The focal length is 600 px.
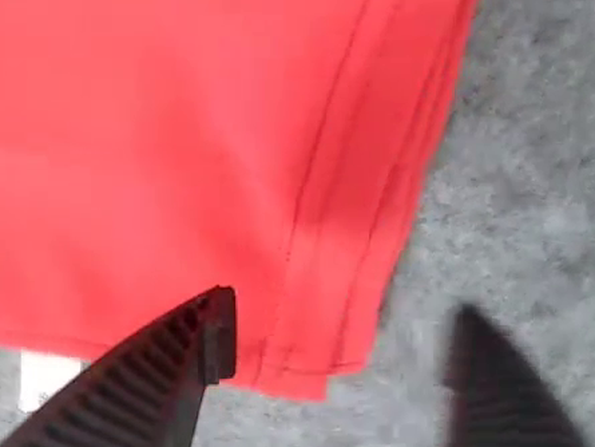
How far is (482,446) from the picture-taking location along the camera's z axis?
0.086m

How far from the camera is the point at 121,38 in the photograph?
0.144m

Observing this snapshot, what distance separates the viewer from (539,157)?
0.510 ft

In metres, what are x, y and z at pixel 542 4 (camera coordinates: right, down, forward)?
(0.056, -0.050, 0.140)

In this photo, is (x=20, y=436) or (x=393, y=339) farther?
(x=393, y=339)

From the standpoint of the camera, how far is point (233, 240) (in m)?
0.167

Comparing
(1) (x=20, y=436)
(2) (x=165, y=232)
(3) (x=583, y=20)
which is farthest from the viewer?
(2) (x=165, y=232)

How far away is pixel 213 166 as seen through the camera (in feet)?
0.518

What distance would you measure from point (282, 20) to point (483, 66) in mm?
49

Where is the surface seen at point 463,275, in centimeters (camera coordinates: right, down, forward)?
(4.6, 1.4, 17.0)

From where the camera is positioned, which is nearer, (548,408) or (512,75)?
(548,408)

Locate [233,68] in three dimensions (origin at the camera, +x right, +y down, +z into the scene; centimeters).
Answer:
(-1.6, -3.8, 14.7)

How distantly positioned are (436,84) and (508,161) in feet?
0.093

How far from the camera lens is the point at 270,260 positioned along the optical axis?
0.169 meters

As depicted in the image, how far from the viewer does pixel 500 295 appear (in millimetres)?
173

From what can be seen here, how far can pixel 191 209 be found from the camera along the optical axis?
0.163 meters

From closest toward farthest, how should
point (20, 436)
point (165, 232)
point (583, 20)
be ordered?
point (20, 436), point (583, 20), point (165, 232)

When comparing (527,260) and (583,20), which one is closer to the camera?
(583,20)

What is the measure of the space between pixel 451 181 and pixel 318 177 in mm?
34

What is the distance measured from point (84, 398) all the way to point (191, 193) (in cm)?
7.6

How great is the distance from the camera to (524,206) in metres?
0.161

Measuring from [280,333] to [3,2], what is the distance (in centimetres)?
11.3

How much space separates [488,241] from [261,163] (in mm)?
65
